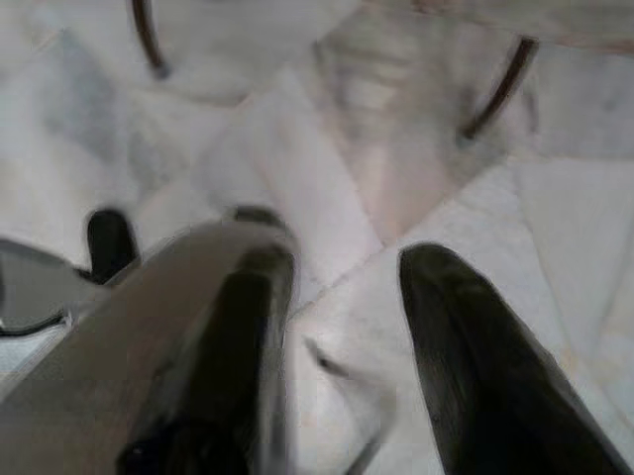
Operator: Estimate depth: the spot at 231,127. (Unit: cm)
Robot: Approx. 60.7 centimetres
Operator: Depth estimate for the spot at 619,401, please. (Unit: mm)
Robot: Approx. 676 millimetres
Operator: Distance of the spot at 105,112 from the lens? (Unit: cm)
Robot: Approx. 60.0 centimetres
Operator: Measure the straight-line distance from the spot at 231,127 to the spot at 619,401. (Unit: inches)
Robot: Approx. 31.1 inches
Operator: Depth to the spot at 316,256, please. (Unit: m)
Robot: Approx. 0.627 metres
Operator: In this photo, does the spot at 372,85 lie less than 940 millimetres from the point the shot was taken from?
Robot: Yes
